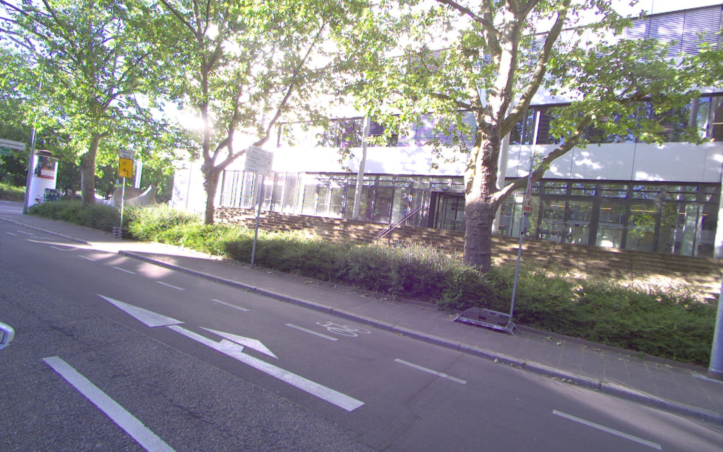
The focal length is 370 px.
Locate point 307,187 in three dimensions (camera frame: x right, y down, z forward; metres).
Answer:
(-4.23, -3.55, 28.19)

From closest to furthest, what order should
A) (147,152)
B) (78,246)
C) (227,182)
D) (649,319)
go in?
(649,319) → (78,246) → (147,152) → (227,182)

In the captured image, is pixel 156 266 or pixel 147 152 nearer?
pixel 156 266

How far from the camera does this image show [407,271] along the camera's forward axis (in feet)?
28.9

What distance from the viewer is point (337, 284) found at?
32.5 ft

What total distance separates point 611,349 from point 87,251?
45.8 ft

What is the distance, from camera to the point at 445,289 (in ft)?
27.4

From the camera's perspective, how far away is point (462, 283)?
814 cm

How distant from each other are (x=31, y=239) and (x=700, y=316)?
60.1ft

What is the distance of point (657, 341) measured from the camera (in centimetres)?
651

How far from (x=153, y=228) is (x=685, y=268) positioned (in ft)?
62.6

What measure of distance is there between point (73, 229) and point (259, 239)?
1060 centimetres

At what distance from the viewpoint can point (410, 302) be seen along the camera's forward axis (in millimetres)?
8682

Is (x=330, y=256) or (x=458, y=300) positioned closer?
(x=458, y=300)

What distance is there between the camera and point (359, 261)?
32.1ft

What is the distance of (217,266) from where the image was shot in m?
11.1

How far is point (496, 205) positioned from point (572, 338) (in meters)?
3.13

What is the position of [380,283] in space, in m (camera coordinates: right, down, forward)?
(0.43, 1.13, 9.20)

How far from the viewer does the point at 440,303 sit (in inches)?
323

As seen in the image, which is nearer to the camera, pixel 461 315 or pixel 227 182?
pixel 461 315

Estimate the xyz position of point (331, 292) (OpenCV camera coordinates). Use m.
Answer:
(-0.79, 1.35, 9.31)

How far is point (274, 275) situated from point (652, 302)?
8.90m

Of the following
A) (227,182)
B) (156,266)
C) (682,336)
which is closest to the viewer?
(682,336)
